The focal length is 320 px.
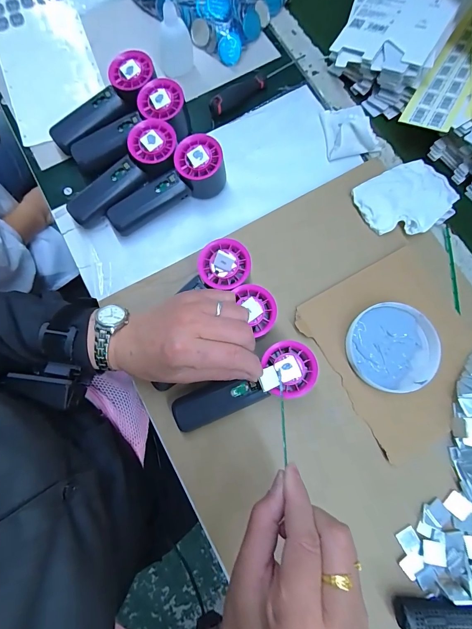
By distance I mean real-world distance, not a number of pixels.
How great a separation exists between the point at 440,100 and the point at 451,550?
53.1 centimetres

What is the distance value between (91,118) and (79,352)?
308mm

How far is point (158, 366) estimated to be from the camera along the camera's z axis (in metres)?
0.273

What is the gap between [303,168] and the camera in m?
0.434

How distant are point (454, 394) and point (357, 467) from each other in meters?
0.142

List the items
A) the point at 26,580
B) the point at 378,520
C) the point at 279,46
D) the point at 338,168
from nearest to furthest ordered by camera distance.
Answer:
1. the point at 26,580
2. the point at 378,520
3. the point at 338,168
4. the point at 279,46

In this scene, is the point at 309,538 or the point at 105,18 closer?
the point at 309,538

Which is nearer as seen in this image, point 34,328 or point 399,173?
point 34,328

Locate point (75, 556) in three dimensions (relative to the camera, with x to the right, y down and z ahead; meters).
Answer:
(-0.100, 0.151, 0.194)

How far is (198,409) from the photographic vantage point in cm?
33.0

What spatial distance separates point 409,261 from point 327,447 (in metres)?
0.247

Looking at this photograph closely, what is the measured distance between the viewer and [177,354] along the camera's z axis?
252 mm

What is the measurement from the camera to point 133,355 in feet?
0.920

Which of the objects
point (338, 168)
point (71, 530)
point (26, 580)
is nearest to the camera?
point (26, 580)

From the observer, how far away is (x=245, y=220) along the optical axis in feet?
1.343

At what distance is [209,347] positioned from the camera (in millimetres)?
257

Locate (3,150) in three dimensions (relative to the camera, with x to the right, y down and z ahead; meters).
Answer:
(-0.474, -0.333, 0.644)

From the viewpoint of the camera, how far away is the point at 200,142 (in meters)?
0.375

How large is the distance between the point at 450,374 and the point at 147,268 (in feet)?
1.260

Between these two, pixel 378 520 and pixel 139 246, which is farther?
pixel 139 246

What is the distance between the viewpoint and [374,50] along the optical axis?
0.430 m

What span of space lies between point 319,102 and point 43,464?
532 mm

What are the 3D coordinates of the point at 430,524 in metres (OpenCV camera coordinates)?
(0.203, 0.220, 0.331)
